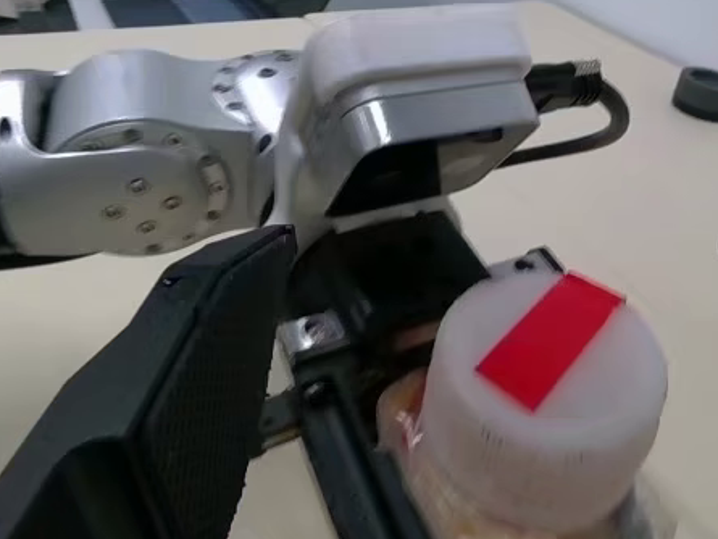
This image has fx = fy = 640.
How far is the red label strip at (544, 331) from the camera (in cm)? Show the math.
Actual span: about 1.2 cm
Edges: (524, 315), (577, 357)
Span in pixels = sqrt((577 - 524)^2 + (357 - 315)^2) = 68 px
Depth = focal length * actual span / span in pixels = 640 * 1.2 / 68 = 11.3 cm
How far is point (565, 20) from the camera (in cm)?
85.8
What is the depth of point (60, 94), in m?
0.183
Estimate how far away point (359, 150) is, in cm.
11.3
